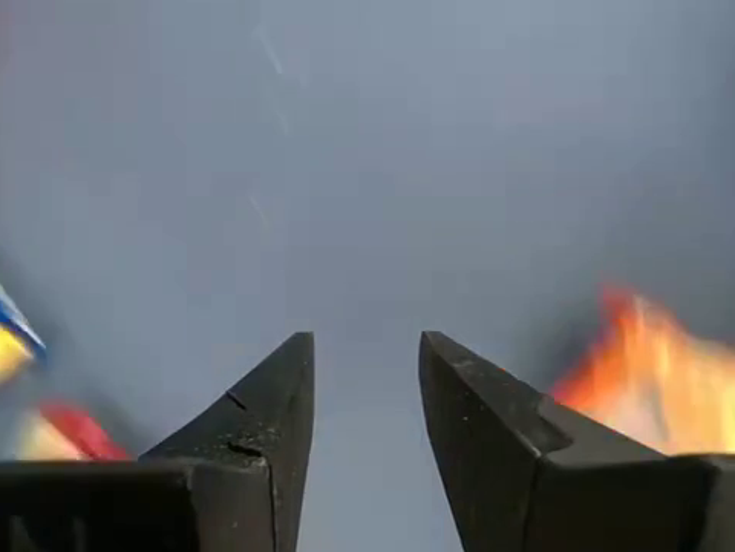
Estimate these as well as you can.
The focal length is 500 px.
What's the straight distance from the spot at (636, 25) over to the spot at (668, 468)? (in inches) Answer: 8.9
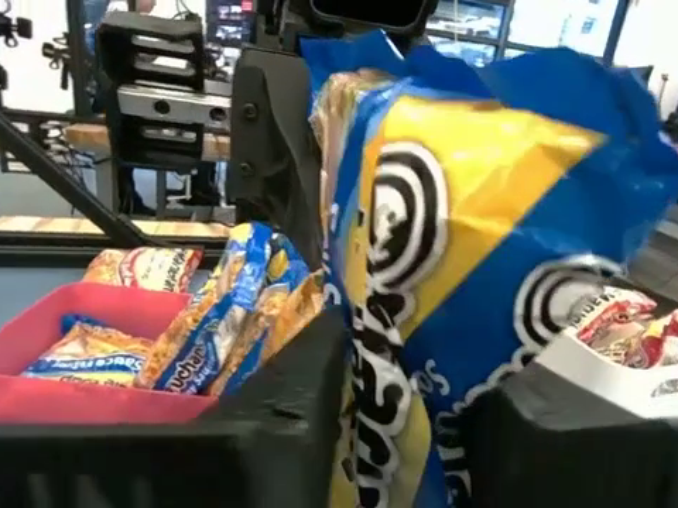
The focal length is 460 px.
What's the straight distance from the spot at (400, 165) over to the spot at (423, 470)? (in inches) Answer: 2.0
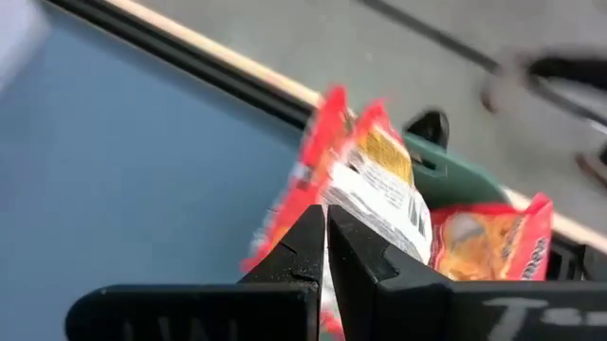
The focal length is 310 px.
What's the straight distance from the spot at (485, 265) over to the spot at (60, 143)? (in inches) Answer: 13.1
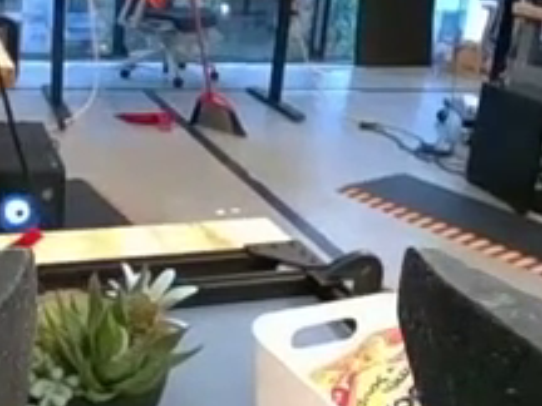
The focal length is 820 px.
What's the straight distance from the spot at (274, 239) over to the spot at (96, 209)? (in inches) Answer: 83.5
